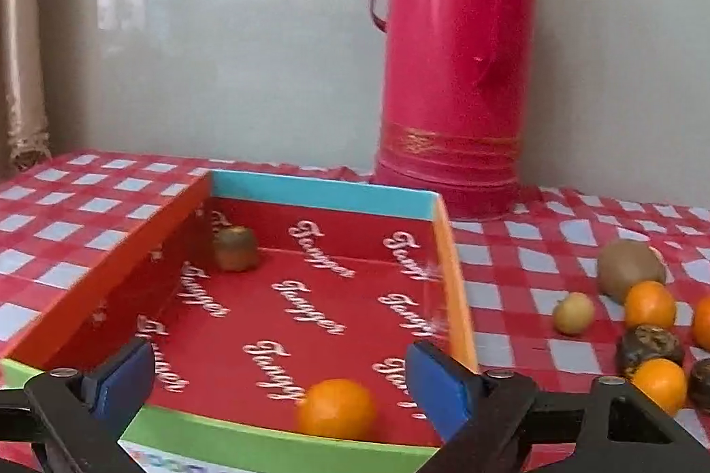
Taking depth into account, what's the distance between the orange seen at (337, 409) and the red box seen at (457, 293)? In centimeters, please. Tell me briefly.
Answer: About 7.2 cm.
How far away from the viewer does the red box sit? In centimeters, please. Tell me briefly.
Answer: Roughly 21.0 cm from the viewpoint.
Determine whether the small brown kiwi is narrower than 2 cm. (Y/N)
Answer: N.
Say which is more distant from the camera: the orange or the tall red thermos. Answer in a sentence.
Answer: The farther one is the tall red thermos.
